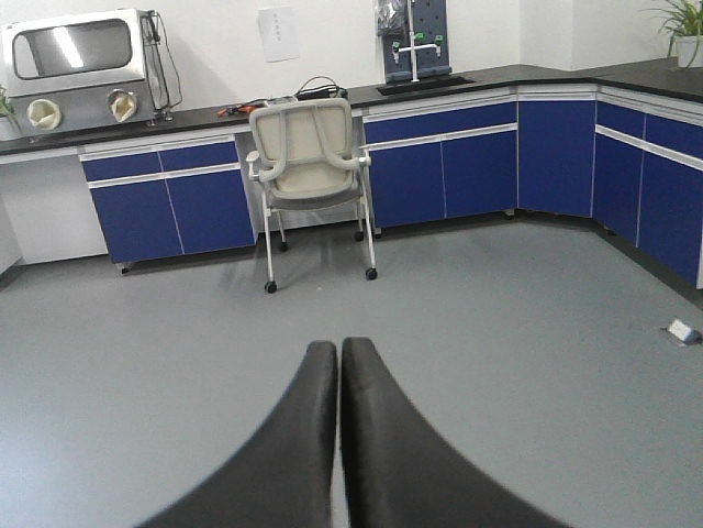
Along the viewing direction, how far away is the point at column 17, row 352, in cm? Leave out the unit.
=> 232.0
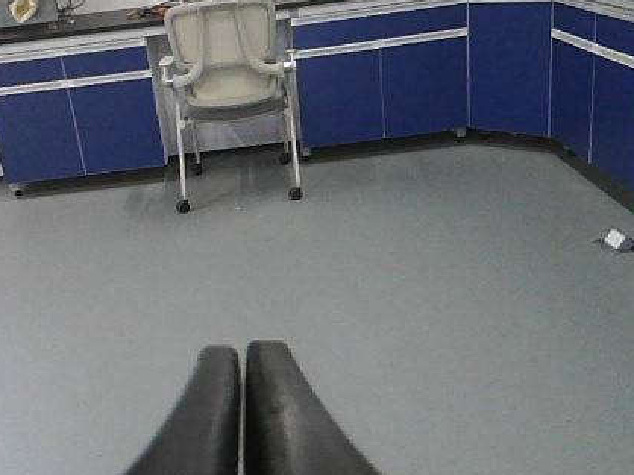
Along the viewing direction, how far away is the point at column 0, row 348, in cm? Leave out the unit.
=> 219.9
